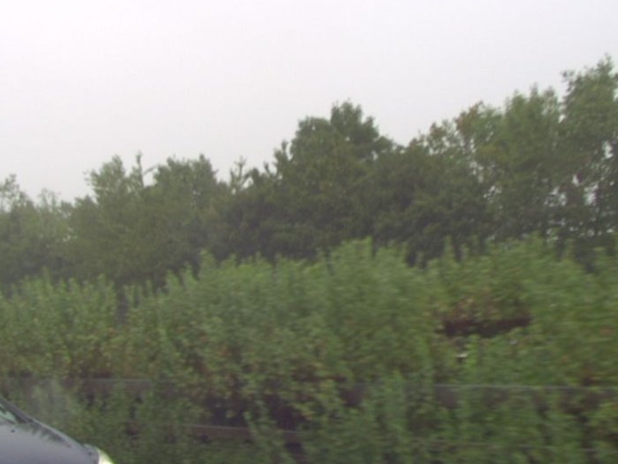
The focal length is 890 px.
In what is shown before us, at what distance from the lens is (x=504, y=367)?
754cm

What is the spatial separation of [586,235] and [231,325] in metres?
23.9

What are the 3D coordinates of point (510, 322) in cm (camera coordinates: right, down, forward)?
(198, 88, 903)

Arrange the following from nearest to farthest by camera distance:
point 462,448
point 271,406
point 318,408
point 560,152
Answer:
1. point 462,448
2. point 318,408
3. point 271,406
4. point 560,152

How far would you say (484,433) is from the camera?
7744mm

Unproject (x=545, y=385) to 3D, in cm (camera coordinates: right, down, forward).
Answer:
(177, 113, 685)

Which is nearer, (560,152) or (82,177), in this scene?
(560,152)

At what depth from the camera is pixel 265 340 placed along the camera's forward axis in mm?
7778

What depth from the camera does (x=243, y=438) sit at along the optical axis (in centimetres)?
788

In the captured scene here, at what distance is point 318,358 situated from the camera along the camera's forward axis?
790 centimetres

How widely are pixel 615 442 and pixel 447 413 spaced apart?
4.62 ft

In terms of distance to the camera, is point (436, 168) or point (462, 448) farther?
point (436, 168)

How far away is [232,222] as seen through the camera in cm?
3746

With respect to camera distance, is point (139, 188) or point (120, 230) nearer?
point (120, 230)

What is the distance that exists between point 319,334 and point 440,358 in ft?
3.29

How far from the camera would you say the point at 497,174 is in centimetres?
3234

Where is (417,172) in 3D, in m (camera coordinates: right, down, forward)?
(3.87, -2.05, 33.30)

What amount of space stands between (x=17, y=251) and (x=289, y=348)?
43658mm

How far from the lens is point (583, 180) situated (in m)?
31.6

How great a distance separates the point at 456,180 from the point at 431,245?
2.67 metres

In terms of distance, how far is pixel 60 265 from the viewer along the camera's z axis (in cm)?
4799

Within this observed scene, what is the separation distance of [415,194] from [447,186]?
1.14 m

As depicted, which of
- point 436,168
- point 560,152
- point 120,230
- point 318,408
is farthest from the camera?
point 120,230
